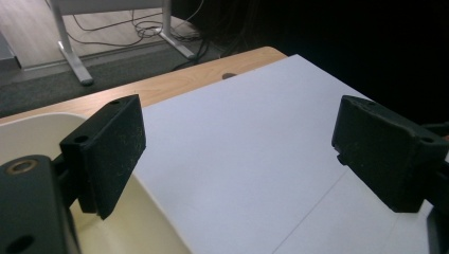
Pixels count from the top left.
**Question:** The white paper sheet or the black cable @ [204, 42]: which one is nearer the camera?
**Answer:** the white paper sheet

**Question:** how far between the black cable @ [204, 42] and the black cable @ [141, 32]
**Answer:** The distance is about 56.2 centimeters.

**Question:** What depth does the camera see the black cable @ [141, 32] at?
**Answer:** I'd say 200.8 centimeters.

